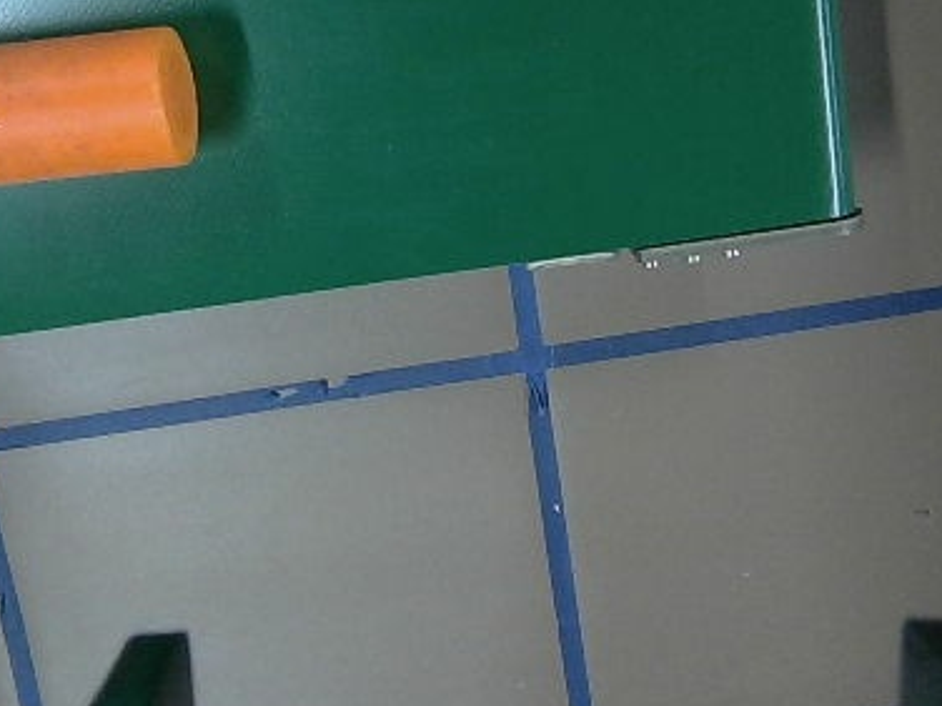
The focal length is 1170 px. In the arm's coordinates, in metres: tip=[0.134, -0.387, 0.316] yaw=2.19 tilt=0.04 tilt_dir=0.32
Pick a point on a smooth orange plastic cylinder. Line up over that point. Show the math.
Smooth orange plastic cylinder: pixel (101, 101)
Going straight down, the gripper lands at: (493, 259)
Gap right in the picture ≈ -0.124 m
Gap up in the picture ≈ 0.071 m
Picture right, in the arm's axes = (cos(yaw), sin(yaw)) = (cos(2.19), sin(2.19)) = (-0.580, 0.814)
Picture up, in the arm's axes = (-sin(yaw), cos(yaw)) = (-0.814, -0.580)
Move = gap right × picture right + gap up × picture up = -0.124 × (-0.580, 0.814) + 0.071 × (-0.814, -0.580) = (0.014, -0.142) m
New position = tip + move = (0.134, -0.387) + (0.014, -0.142) = (0.148, -0.529) m
Length of the move = √(0.014² + (-0.142)²) = 0.143 m
Lined up already (within 0.02 m)? 0.143 ≥ 0.02, so no
